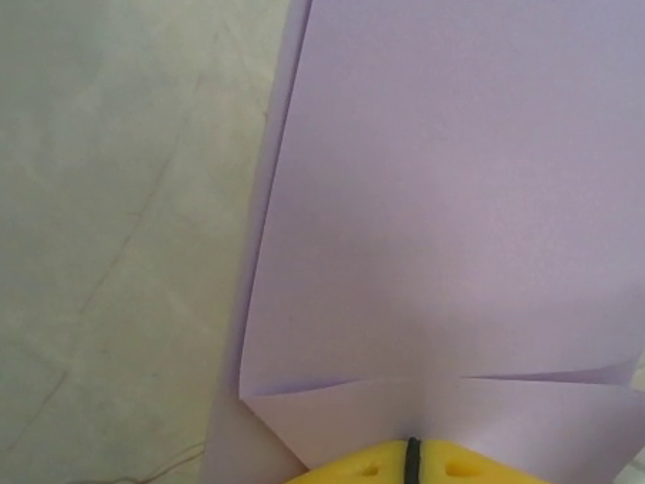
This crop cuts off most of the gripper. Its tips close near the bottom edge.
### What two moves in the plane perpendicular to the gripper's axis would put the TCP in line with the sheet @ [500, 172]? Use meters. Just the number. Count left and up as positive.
[-0.013, 0.048]

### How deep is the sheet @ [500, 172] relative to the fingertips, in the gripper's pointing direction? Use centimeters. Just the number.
1.1

